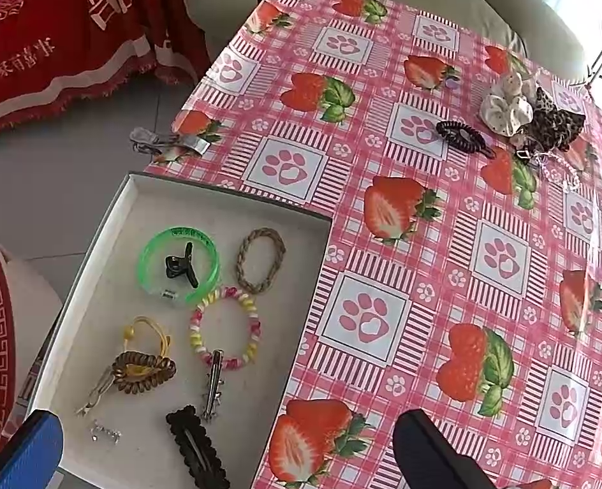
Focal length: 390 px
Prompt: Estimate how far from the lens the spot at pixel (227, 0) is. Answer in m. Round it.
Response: 0.67 m

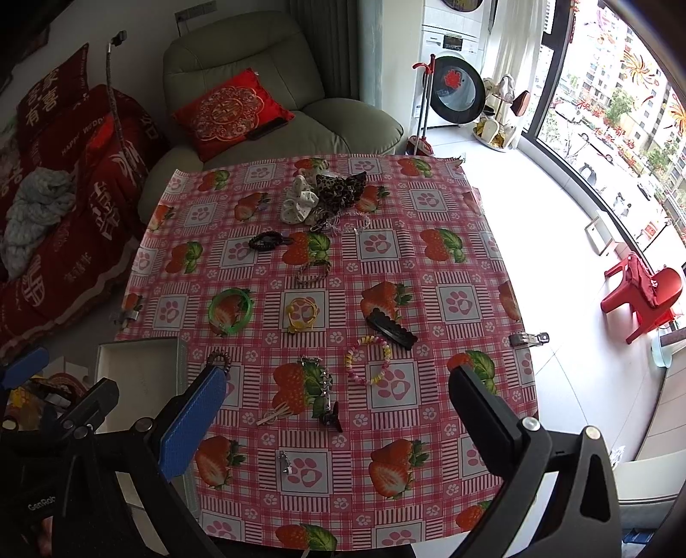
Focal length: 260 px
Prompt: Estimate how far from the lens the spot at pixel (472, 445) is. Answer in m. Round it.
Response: 0.30 m

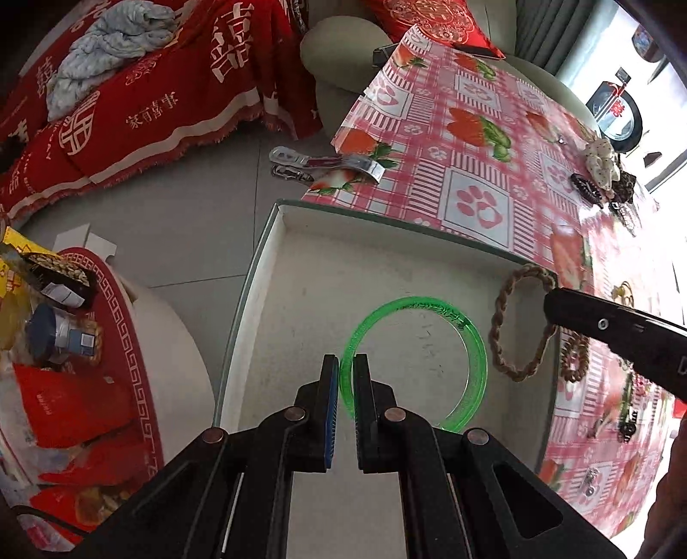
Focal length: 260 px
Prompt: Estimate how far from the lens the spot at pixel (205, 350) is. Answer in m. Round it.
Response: 0.67 m

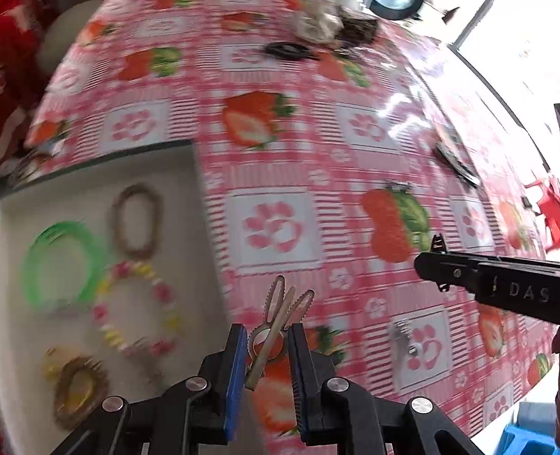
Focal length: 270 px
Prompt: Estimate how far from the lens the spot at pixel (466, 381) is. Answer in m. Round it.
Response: 0.21 m

